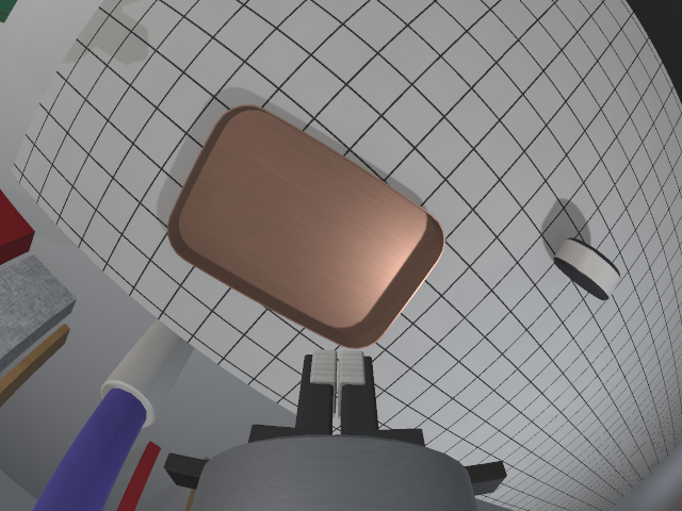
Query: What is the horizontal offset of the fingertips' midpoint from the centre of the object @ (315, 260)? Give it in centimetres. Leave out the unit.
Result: 2.1
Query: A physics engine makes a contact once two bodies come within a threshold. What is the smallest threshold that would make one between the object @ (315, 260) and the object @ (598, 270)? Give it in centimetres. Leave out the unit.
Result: 14.3
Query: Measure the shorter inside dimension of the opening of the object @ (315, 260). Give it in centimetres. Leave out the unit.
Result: 15.8
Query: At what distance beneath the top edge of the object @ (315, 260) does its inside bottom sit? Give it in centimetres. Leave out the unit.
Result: 2.6
